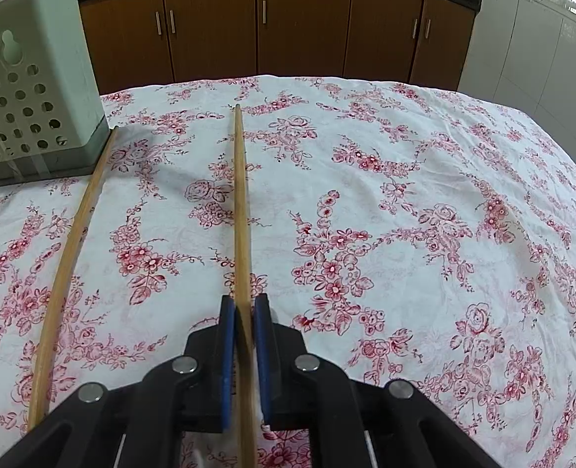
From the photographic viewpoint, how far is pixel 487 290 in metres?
0.15

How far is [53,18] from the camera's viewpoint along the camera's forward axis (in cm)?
10.0

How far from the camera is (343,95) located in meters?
0.29

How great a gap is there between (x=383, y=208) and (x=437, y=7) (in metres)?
1.57

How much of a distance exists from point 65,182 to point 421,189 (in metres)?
0.26

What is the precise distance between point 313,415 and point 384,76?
5.275 ft

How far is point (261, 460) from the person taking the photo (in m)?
0.09

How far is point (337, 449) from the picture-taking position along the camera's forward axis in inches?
2.05

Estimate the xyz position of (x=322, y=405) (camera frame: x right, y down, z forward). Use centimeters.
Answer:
(1.0, 4.1, 6.6)

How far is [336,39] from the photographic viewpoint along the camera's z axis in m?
1.17

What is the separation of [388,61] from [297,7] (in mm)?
529

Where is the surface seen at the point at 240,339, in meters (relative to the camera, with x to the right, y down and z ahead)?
(-0.019, 0.044, 0.120)

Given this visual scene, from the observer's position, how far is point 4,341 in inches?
3.82

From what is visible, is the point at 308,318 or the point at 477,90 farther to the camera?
the point at 477,90

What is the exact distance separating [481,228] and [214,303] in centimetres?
17.5

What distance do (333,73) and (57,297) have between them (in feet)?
4.82

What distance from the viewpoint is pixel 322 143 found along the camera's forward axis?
22.4 cm

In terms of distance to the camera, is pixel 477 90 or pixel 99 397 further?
pixel 477 90

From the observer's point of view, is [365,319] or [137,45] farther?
[137,45]

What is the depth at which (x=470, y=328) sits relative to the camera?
5.14 inches

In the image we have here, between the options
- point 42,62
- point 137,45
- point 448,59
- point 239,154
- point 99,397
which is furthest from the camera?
point 448,59

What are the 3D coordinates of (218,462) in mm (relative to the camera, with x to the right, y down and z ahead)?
(-22, 85, 87)

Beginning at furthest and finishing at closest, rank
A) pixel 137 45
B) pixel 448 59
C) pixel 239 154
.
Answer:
1. pixel 448 59
2. pixel 137 45
3. pixel 239 154
